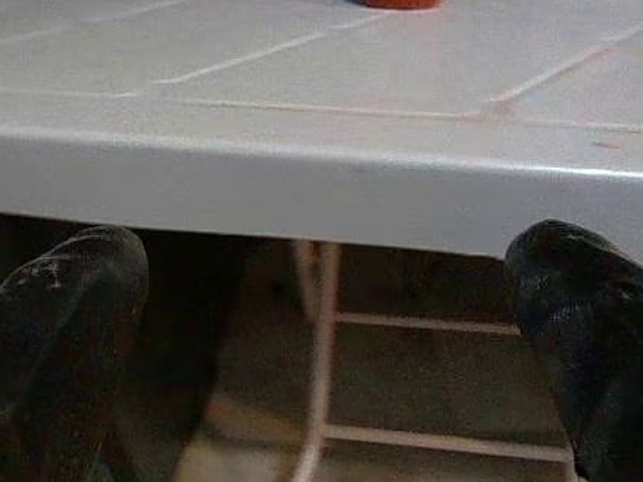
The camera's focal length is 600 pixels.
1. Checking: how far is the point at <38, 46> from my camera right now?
It's roughly 296 millimetres from the lens.
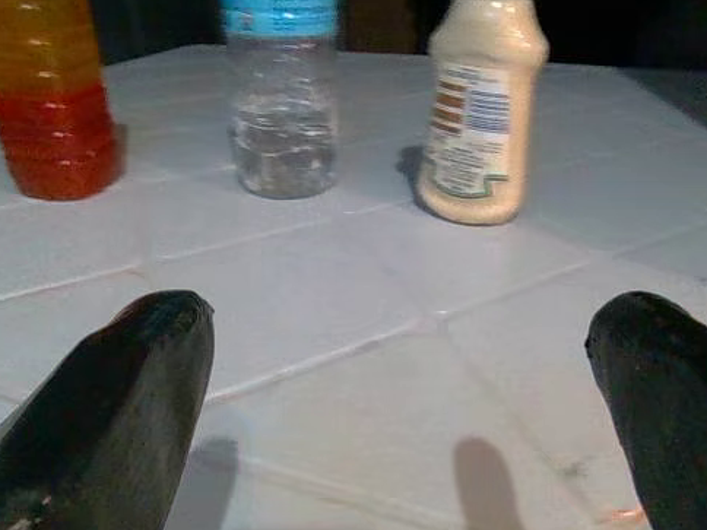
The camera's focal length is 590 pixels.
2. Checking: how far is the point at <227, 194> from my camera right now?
It's roughly 379 millimetres from the lens.
